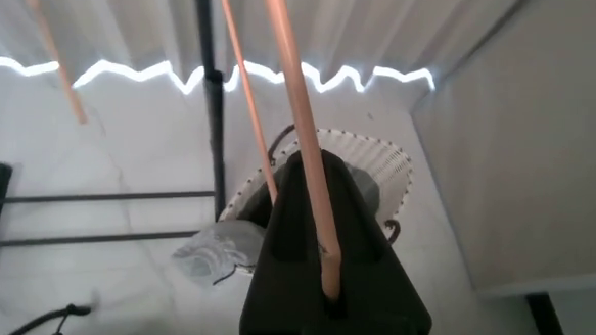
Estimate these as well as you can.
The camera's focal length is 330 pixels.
The picture puts point column 398, row 127 at a depth of one hundred fifty centimetres.
Taking depth into account, point column 63, row 90 and point column 488, row 187 are one hundred sixty-two centimetres apart.
The actual distance between point column 398, row 127 and point column 57, row 178 is close to one hundred thirty-seven centimetres.
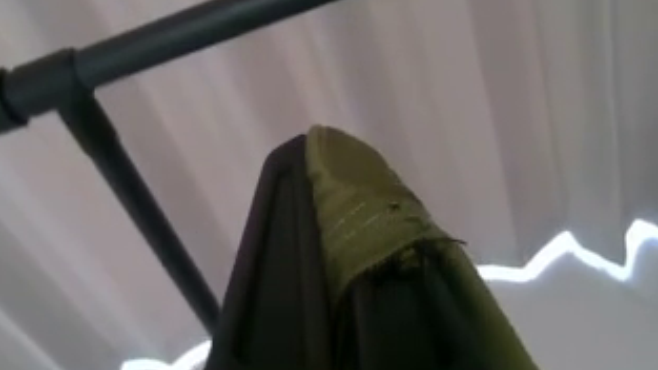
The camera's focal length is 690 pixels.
The picture puts point column 591, row 122 at a depth of one hundred thirty-one centimetres.
Taking depth into account, point column 394, row 47 and point column 535, row 80 are twenty-eight centimetres apart.
The actual distance between point column 577, row 347 and point column 165, row 118 is close to ninety-three centimetres.
